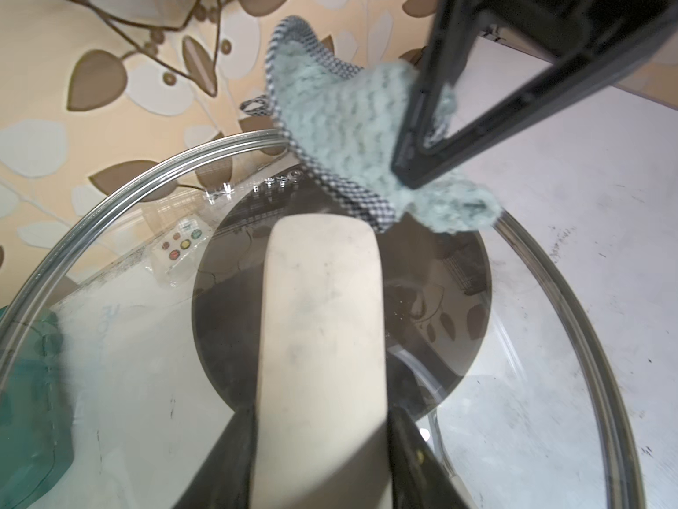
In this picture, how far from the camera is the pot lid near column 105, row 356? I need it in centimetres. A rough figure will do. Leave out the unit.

40

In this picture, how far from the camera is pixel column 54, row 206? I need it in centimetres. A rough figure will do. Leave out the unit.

40

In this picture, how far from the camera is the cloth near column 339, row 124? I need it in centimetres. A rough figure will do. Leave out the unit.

13

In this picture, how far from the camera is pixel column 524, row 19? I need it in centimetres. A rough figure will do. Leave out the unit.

9

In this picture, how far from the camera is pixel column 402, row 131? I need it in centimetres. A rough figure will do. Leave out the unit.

12

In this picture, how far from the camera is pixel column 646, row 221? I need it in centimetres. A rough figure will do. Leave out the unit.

38

